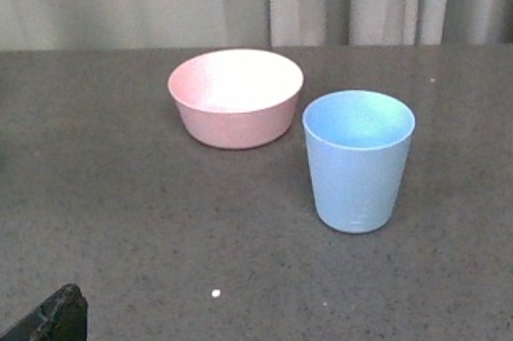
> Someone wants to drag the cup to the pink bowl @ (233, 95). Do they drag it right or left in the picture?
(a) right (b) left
b
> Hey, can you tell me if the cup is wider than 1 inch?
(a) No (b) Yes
b
